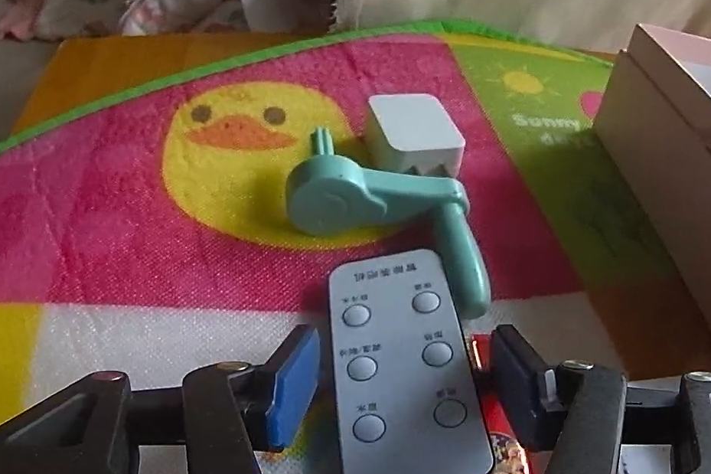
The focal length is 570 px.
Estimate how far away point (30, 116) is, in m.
0.25
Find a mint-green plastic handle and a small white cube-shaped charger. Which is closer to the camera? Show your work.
Mint-green plastic handle: at (377, 199), depth ~ 20.0 cm
Small white cube-shaped charger: at (415, 142), depth ~ 22.9 cm
Comparison: 20.0 < 22.9
Answer: mint-green plastic handle
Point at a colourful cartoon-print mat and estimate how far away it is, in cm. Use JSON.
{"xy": [94, 218], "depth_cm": 18.9}
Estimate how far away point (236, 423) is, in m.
0.08
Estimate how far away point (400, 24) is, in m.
0.37
